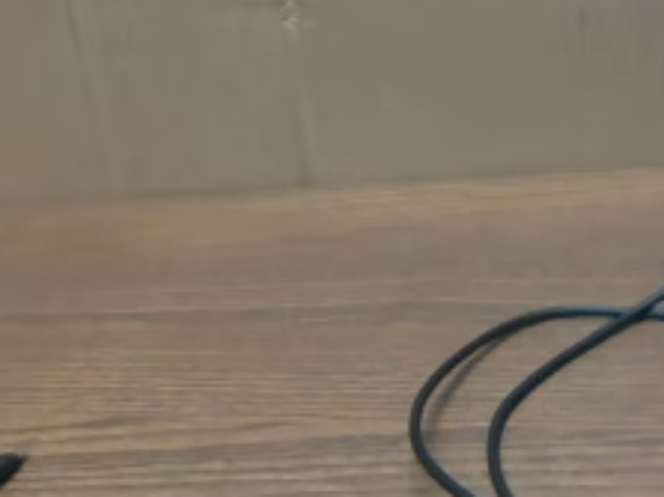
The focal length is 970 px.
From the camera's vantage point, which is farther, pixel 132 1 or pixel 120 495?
pixel 132 1

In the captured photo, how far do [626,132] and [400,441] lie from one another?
29.3 centimetres

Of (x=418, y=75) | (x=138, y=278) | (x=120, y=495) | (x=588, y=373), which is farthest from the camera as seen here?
(x=418, y=75)

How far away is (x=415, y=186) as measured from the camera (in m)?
0.640

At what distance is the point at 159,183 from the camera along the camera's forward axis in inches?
26.89

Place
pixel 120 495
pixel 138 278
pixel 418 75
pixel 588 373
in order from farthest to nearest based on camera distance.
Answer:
pixel 418 75, pixel 138 278, pixel 588 373, pixel 120 495

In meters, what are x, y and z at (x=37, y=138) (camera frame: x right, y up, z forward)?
(-0.216, 0.080, 0.684)

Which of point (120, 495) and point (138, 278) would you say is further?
point (138, 278)

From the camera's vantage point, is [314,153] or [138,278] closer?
[138,278]

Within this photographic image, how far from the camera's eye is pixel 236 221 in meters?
0.625

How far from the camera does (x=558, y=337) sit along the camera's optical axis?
46.4 centimetres

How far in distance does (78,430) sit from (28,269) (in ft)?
0.626

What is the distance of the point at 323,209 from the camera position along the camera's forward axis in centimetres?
62.6

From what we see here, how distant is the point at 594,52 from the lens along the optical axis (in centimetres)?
59.1

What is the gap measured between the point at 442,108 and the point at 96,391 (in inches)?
11.35

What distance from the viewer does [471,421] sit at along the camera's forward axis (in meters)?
0.414

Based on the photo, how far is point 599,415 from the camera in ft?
1.343

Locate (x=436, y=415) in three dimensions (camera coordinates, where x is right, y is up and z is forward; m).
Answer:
(0.043, -0.071, 0.421)

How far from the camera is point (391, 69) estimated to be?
0.617m

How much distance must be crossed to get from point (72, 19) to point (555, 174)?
1.093 ft

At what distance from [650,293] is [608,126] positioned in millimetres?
157

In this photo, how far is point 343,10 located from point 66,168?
236mm

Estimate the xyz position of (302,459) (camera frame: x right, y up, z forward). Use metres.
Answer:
(-0.014, -0.088, 0.404)
